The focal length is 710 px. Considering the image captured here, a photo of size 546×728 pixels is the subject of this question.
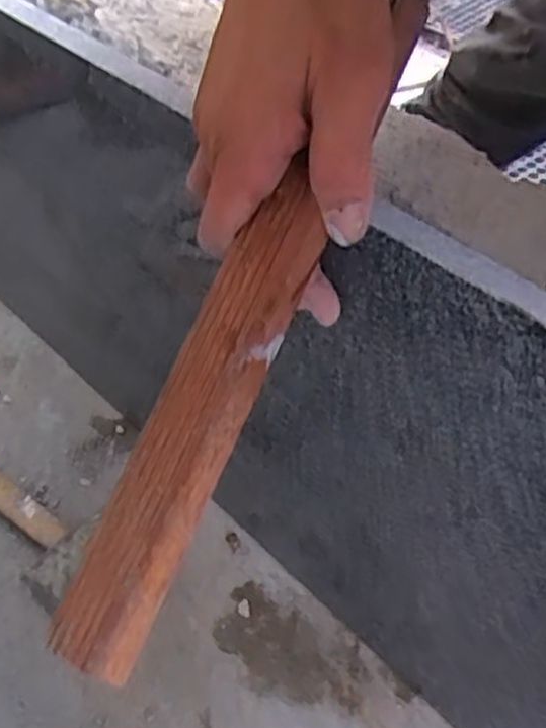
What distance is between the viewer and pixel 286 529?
0.58 metres

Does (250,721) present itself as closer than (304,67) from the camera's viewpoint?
No

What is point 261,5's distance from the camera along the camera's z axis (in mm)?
302

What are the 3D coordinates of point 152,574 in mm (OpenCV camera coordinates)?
(-45, 79, 255)

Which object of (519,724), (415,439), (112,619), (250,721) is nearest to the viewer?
(112,619)

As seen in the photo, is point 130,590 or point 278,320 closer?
point 130,590

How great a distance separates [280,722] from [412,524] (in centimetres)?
24.0

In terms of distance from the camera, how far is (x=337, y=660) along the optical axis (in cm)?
58.5

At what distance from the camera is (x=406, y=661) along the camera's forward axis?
1.795 feet

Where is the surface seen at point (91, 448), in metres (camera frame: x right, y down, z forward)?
(-0.190, 0.088, 0.726)

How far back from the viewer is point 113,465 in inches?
28.39

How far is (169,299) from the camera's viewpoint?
943 millimetres

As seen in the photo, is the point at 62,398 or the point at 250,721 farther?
the point at 62,398

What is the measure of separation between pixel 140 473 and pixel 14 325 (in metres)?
0.64

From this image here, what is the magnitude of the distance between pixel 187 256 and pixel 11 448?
36.2 cm

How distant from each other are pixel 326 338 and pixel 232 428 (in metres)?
0.14

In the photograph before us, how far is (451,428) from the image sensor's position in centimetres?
36.3

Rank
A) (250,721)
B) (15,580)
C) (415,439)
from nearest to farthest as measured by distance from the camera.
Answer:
(415,439)
(250,721)
(15,580)

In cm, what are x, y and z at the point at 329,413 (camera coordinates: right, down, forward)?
(3.4, 3.2, 43.8)

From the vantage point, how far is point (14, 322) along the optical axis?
85.9 centimetres

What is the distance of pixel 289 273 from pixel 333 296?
0.08m

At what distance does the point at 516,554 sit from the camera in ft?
1.23

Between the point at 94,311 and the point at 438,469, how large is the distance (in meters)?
0.62
